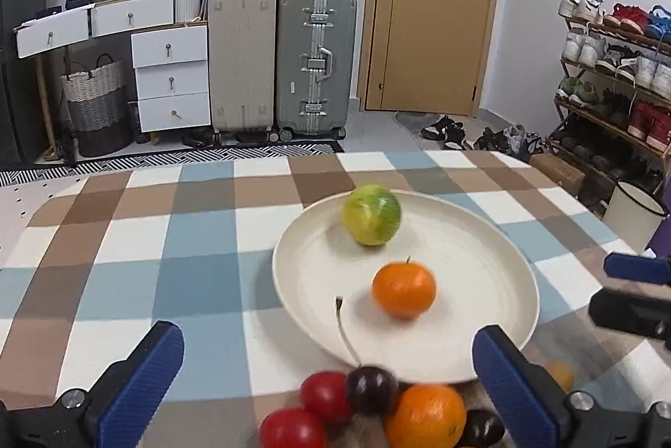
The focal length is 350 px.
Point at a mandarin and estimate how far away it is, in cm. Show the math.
Position in the image: (402, 290)
Edge pixels: (382, 266), (426, 311)
Size in pixels = sqrt((426 - 382)^2 + (311 - 266)^2) = 63 px
Actual size: about 5.2 cm
Depth = focal length * actual size / size in pixels = 350 * 5.2 / 63 = 28.9 cm
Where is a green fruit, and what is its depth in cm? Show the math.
Position in the image: (371, 215)
Edge pixels: (351, 192), (392, 237)
Size in pixels = sqrt((392 - 351)^2 + (237 - 192)^2) = 61 px
Actual size: about 6.2 cm
Depth = focal length * actual size / size in pixels = 350 * 6.2 / 61 = 35.6 cm
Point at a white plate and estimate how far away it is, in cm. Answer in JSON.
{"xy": [454, 331], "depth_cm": 27.9}
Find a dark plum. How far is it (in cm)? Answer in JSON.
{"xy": [481, 429], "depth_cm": 18.4}
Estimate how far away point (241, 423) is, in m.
0.207
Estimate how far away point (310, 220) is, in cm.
36.5
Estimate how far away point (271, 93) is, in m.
1.707
